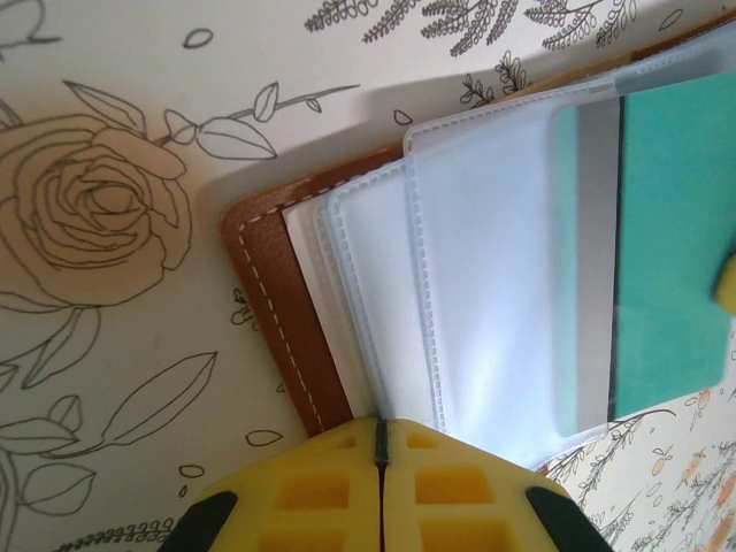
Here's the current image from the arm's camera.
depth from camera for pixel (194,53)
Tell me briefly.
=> Pixel (194,53) appears at a camera distance of 6.2cm.
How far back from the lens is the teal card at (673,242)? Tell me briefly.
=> The teal card at (673,242) sits 10.9cm from the camera.
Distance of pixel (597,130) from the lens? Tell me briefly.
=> The image puts pixel (597,130) at a depth of 9.3cm.
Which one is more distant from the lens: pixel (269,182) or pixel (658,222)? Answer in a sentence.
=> Of the two, pixel (269,182) and pixel (658,222), the farther is pixel (658,222).
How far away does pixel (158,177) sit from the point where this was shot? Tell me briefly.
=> Along the camera's viewing axis, pixel (158,177) is 6.4cm out.
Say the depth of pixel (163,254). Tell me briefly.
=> Along the camera's viewing axis, pixel (163,254) is 6.7cm out.
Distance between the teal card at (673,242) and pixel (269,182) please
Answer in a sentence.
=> In the real scene, the teal card at (673,242) and pixel (269,182) are separated by 9.8cm, point to point.
